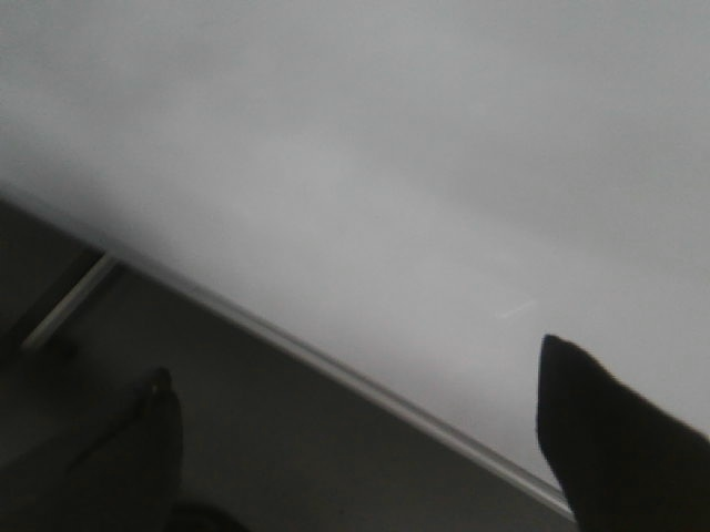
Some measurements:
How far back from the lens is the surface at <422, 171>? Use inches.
13.5in
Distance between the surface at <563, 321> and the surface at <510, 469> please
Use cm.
14.4cm
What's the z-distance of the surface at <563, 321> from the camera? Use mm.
333mm
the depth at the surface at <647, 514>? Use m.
0.079m
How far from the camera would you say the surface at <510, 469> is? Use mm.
412mm
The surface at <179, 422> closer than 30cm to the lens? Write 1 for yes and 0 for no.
1
